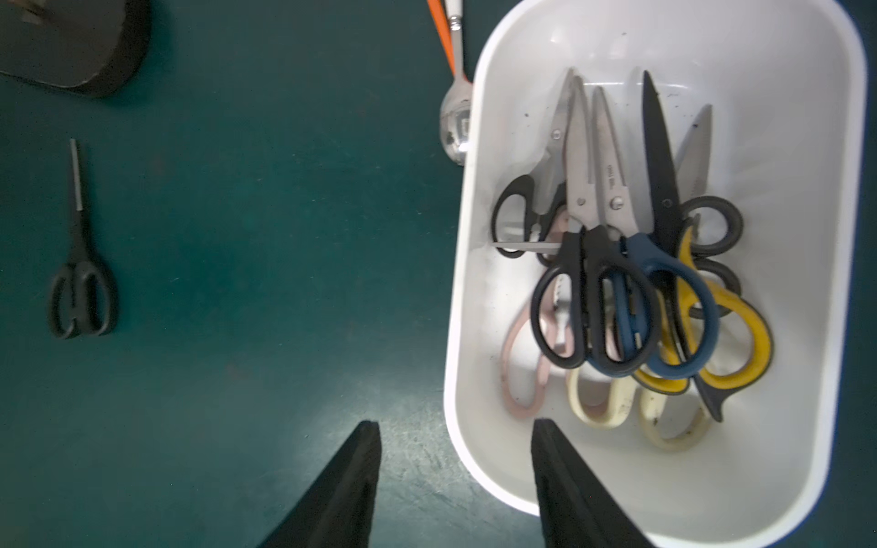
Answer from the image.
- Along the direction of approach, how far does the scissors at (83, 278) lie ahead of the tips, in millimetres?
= 186
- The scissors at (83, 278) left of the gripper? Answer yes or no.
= yes
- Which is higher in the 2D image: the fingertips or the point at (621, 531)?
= the fingertips
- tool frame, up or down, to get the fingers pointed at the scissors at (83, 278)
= down
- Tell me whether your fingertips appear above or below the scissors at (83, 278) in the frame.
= below
